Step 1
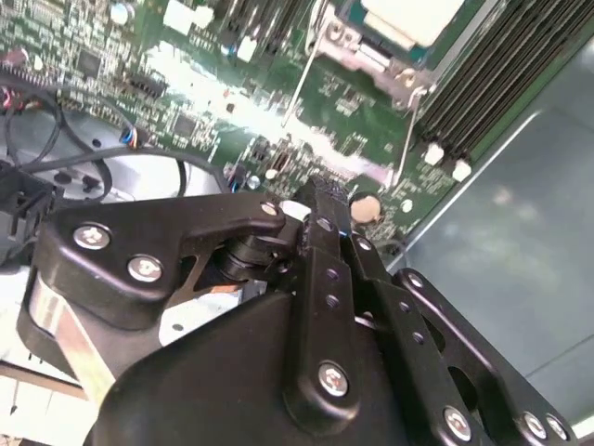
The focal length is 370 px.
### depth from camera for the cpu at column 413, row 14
~17.4 cm

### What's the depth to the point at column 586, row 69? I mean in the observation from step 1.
~18.1 cm

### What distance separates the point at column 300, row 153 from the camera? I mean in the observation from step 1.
~22.5 cm

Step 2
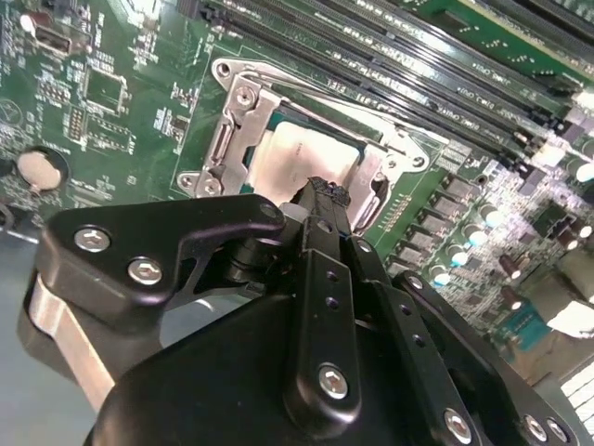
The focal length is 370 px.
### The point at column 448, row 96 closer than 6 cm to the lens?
nope

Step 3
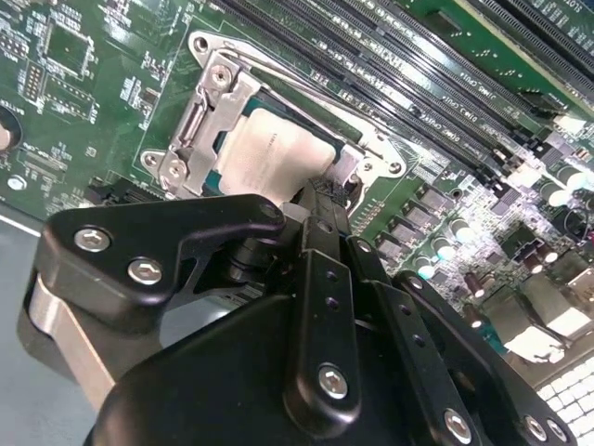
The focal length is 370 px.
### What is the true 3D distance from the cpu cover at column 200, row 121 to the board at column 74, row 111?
~5.7 cm

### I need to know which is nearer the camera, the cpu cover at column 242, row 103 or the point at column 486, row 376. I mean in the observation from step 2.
the point at column 486, row 376

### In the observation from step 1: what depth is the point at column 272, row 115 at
~21.2 cm

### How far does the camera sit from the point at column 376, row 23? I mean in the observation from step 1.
~17.7 cm

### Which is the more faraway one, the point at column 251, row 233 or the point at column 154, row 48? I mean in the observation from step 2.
the point at column 154, row 48

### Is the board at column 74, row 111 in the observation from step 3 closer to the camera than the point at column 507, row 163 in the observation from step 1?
yep

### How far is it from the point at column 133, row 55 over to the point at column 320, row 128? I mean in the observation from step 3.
~8.0 cm

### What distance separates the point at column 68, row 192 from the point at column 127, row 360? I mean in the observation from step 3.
~14.7 cm

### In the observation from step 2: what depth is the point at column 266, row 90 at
~15.0 cm

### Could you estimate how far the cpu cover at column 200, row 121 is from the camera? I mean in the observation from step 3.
~15.1 cm

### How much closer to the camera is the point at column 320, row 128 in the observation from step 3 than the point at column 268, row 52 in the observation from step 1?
2.9 cm

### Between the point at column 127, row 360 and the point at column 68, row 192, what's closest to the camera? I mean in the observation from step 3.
the point at column 127, row 360

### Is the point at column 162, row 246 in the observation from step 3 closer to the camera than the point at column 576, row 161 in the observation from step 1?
yep

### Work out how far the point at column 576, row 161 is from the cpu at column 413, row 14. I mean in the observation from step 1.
~10.1 cm

